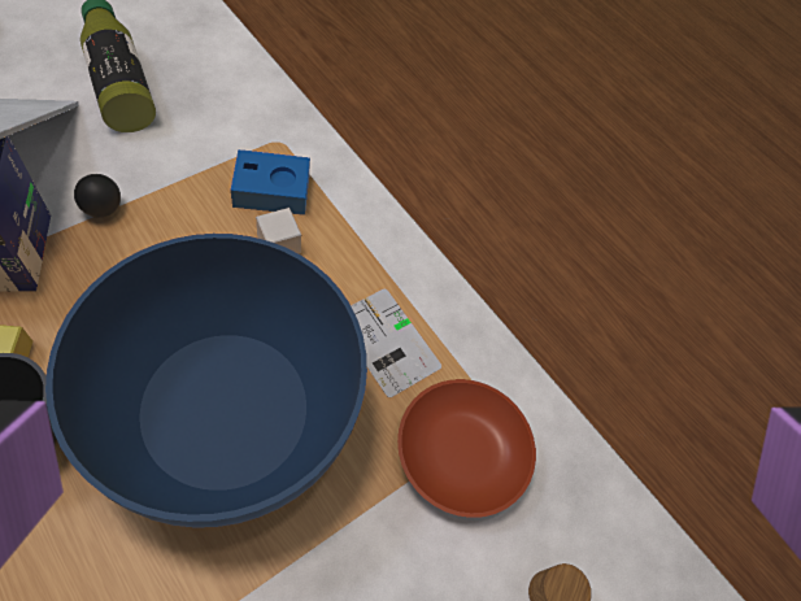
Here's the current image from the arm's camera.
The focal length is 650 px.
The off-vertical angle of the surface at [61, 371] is 3°.
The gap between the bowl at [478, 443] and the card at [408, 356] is 0.02 meters.
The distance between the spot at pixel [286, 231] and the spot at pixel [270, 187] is 0.05 meters.
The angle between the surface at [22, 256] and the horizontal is 90°.
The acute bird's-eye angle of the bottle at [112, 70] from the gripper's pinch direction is 67°.
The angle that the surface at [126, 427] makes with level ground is 48°.
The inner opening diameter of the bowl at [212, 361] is 0.19 meters.
